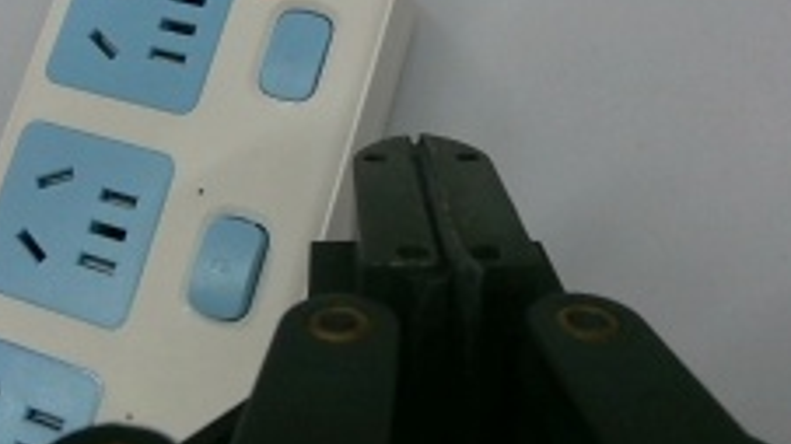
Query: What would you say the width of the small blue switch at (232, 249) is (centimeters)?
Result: 1.2 centimeters
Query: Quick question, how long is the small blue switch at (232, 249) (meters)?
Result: 0.017 meters
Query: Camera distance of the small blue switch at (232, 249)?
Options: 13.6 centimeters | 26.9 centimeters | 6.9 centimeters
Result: 13.6 centimeters
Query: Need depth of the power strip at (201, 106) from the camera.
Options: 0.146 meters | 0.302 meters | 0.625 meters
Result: 0.146 meters
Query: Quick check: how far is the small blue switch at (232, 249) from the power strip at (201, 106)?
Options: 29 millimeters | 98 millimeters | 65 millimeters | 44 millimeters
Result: 29 millimeters
